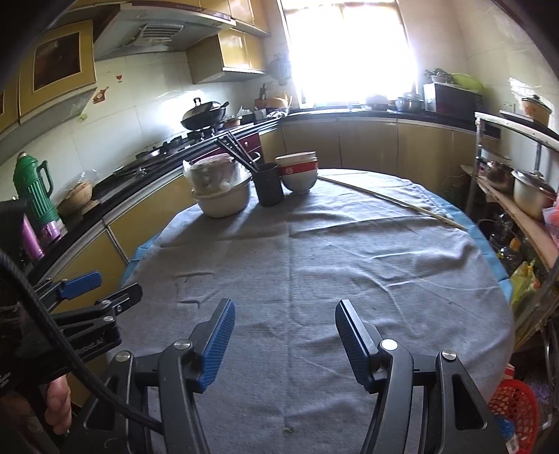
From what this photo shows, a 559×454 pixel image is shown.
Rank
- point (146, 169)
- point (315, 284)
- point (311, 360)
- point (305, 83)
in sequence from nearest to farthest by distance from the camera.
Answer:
point (311, 360)
point (315, 284)
point (146, 169)
point (305, 83)

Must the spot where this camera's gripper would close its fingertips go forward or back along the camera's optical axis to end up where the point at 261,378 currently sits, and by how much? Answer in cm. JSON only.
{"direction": "forward", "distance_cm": 9.5}

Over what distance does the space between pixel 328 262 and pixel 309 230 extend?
0.106m

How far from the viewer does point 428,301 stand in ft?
0.845

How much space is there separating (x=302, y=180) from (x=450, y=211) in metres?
0.411

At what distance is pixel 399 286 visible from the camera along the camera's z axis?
11.59 inches

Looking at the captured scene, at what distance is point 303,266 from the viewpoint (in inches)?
14.60

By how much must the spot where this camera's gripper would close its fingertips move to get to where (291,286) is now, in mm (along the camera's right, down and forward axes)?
(12, 28, 210)

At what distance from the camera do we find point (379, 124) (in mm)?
1203

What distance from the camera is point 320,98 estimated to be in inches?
67.55

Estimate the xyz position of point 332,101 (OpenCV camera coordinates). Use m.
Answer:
(0.472, -1.392, 1.691)

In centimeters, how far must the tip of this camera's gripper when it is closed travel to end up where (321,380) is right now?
15.1

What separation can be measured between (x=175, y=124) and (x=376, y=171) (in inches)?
58.30

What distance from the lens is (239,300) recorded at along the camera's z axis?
0.333 metres

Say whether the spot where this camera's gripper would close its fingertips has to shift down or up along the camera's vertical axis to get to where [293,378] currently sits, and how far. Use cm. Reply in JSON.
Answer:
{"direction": "down", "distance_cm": 12.0}

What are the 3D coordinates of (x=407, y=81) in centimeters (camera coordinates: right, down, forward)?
(112.3, -148.6, 125.5)

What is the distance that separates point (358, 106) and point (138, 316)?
1895 millimetres

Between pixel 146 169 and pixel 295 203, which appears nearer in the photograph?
pixel 295 203

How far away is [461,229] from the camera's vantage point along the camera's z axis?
1.144 feet

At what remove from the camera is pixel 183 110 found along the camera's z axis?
121.9cm

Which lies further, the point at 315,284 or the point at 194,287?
the point at 194,287

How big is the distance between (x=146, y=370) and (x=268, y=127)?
151.9cm

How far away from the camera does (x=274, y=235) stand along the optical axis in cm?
46.5

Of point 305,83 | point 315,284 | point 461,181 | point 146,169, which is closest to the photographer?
point 315,284

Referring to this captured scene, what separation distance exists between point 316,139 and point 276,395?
159.5 cm

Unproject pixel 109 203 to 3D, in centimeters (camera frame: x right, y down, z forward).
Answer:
(-52.5, -13.0, 48.1)

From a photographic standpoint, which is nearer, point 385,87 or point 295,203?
point 295,203
